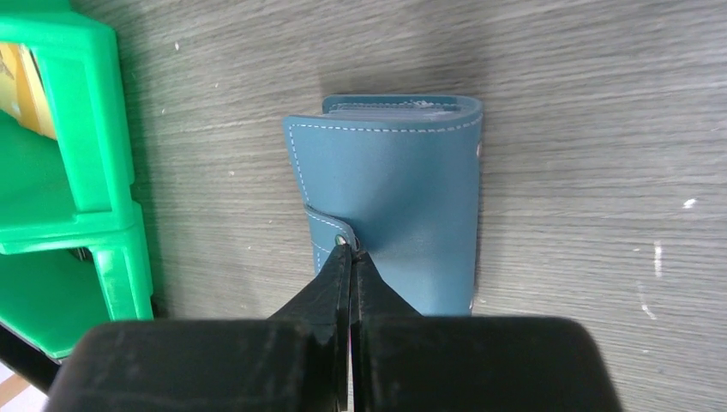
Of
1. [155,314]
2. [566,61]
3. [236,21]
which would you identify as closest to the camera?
[566,61]

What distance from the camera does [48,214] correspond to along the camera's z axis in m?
0.214

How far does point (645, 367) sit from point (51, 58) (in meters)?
0.302

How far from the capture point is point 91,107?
18.5 centimetres

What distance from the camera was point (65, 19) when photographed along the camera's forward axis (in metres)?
0.173

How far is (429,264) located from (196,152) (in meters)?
0.152

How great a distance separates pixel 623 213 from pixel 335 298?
11.7cm

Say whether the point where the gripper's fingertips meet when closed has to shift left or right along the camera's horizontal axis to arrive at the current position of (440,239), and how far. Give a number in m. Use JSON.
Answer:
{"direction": "right", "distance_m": 0.035}

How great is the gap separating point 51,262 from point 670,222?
0.436 m

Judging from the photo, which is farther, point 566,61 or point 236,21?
point 236,21

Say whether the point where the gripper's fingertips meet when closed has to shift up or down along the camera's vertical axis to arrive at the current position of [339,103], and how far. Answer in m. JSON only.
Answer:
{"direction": "up", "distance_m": 0.065}

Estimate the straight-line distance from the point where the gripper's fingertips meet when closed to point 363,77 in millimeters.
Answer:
74

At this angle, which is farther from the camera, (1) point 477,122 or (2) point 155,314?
(2) point 155,314

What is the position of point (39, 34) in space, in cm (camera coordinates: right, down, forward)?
(-13.8, -7.6, 15.9)

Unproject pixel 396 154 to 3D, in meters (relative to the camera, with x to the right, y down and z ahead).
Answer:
(0.013, -0.020, 0.131)

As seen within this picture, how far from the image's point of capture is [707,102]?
11.3 cm

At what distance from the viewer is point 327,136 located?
0.138m

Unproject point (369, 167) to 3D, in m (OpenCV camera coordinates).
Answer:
(0.004, -0.016, 0.136)

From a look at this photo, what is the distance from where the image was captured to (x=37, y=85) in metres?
0.239

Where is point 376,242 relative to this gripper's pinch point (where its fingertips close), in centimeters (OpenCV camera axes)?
(1.0, -0.5, 0.0)

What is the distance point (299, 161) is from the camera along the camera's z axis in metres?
0.152

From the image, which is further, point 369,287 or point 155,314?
point 155,314

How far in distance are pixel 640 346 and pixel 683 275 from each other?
0.041 m

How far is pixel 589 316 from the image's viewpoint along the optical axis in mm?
164

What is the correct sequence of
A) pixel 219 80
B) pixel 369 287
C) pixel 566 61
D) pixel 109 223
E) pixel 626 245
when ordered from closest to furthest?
1. pixel 369 287
2. pixel 566 61
3. pixel 626 245
4. pixel 219 80
5. pixel 109 223

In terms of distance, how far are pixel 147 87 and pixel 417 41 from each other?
0.524ft

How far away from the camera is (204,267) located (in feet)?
0.903
